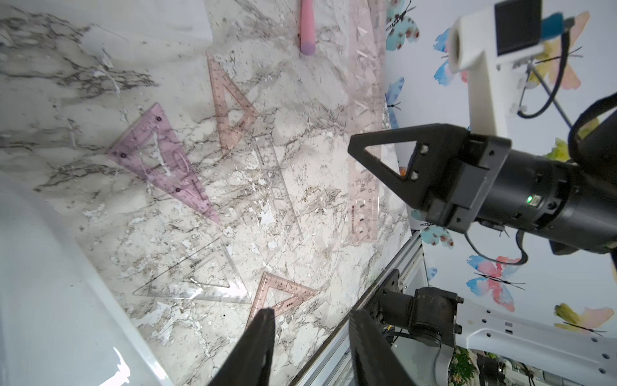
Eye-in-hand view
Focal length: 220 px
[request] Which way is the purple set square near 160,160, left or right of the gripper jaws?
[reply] left
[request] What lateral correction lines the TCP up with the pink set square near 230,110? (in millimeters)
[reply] left: 101
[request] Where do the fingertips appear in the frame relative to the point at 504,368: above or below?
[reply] above
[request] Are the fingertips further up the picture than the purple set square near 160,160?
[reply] no
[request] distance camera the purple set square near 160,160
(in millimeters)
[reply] 215
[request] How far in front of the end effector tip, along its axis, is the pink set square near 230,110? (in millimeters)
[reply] 227
